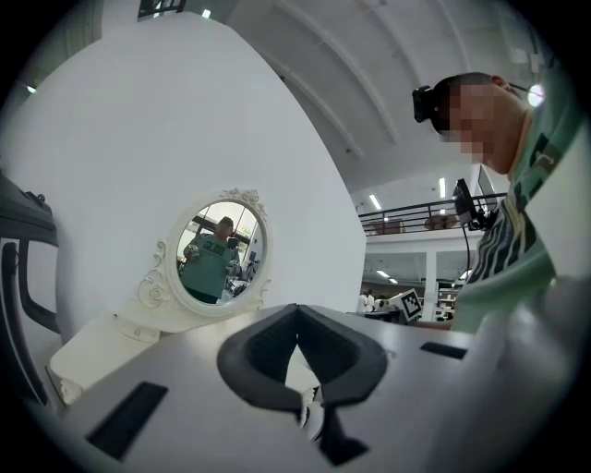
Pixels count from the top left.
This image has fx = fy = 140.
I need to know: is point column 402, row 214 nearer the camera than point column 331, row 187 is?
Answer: nope
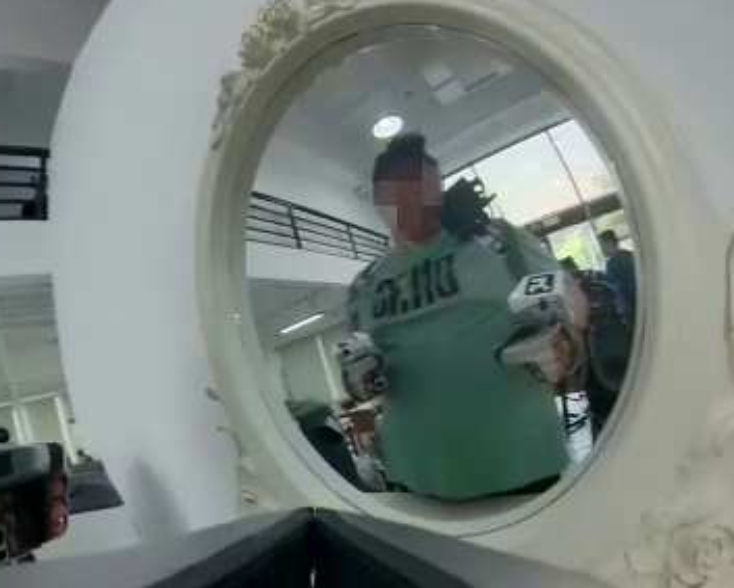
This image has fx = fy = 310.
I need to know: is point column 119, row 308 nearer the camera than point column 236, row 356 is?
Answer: nope
